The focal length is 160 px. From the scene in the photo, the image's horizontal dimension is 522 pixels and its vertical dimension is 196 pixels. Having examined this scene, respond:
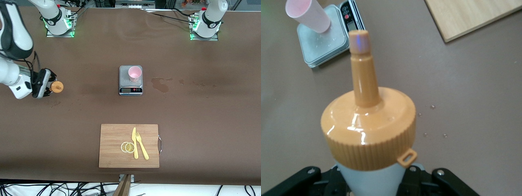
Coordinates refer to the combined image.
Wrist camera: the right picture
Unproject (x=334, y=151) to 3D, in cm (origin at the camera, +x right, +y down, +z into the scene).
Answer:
(-2.6, 2.4, 7.1)

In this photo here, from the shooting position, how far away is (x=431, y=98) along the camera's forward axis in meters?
0.379

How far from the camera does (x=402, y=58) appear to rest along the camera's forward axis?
41.1cm

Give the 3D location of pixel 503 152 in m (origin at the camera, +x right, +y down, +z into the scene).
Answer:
(0.229, 0.113, 0.324)

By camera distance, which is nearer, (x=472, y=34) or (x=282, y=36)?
(x=472, y=34)

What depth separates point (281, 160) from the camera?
1.569 feet

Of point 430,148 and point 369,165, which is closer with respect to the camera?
point 369,165

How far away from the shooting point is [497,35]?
35.6 cm

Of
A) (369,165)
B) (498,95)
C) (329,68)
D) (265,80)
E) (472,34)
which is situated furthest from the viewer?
(265,80)

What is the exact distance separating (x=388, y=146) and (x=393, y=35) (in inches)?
16.07

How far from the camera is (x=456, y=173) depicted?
34.3cm

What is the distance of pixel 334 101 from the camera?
86 mm

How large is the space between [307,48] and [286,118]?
227 millimetres

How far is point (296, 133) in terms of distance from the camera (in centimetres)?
47.5

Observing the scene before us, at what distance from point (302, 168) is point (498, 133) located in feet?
1.701

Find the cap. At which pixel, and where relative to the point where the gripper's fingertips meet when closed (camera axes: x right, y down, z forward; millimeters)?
(369,130), offset (1, -46, -95)

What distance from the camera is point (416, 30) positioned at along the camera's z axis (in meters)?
0.411

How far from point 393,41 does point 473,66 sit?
21.0 cm
